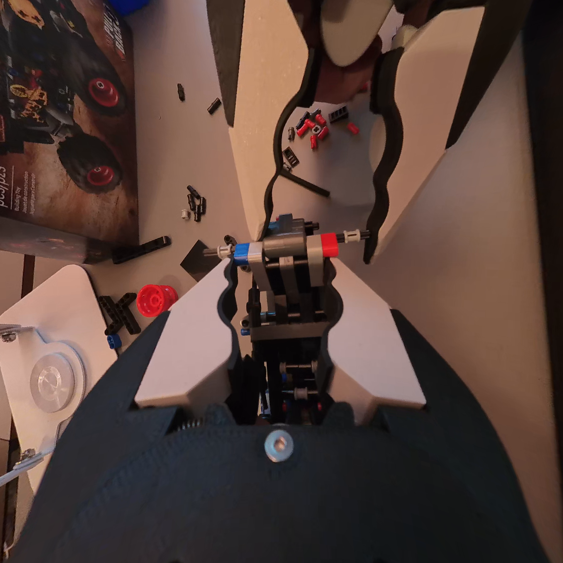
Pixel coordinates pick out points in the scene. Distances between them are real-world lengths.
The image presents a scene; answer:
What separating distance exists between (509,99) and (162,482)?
28.4 cm

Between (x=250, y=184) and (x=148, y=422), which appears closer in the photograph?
(x=148, y=422)

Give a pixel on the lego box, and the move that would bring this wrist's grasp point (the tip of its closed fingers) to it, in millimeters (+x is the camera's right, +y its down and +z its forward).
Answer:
(61,122), offset (-176, -112, 37)

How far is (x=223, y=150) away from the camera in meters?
0.233

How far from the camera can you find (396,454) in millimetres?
48

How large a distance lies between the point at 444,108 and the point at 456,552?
0.413 ft

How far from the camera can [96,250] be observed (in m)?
0.229

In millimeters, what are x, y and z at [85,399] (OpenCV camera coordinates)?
(-51, 31, 62)

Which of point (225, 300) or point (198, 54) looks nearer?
point (225, 300)

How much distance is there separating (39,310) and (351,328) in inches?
14.43

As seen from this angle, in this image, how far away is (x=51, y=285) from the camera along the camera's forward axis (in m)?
0.275

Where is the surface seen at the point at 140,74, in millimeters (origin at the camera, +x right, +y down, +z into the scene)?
(-159, -234, 267)

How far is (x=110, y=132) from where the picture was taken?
231 millimetres

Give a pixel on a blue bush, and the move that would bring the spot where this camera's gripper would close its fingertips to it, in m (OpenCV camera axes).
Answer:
(242,252), offset (-0.022, 0.000, -0.022)

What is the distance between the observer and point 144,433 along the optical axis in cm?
5.5

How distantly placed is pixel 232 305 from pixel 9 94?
0.719ft

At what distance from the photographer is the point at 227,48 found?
0.085 m

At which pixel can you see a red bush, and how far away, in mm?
(329,245), 123 mm

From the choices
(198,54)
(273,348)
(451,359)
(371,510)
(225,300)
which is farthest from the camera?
(198,54)

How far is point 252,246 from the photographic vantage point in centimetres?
13.2
